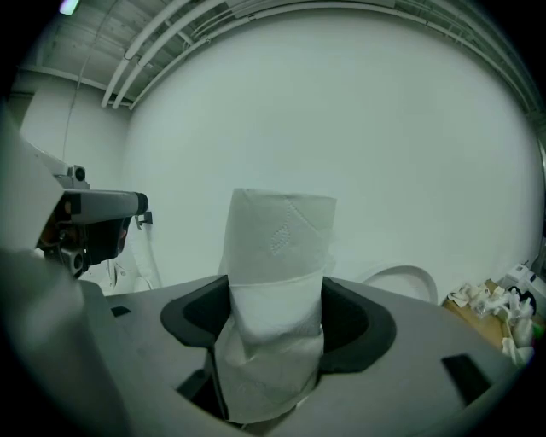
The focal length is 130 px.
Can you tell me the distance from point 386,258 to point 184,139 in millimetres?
1163

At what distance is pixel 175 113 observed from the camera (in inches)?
24.99

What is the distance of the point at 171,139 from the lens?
0.652 meters

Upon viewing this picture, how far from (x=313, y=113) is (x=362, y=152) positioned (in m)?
0.236

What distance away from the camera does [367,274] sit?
1.336 ft

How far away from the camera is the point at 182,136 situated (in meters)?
0.618

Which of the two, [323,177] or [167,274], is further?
[167,274]

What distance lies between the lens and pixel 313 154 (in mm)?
432

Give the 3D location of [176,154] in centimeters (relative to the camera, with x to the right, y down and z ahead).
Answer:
(-60.3, -37.9, 64.3)

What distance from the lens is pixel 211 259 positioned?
24.46 inches

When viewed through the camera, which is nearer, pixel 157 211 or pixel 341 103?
pixel 341 103

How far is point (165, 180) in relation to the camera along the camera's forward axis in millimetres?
691

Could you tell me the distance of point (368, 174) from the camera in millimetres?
383

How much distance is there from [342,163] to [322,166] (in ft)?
0.236

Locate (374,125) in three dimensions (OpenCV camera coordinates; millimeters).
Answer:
(382, -343, 349)

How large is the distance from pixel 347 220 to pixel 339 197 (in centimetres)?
8.6

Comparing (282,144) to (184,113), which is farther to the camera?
(184,113)
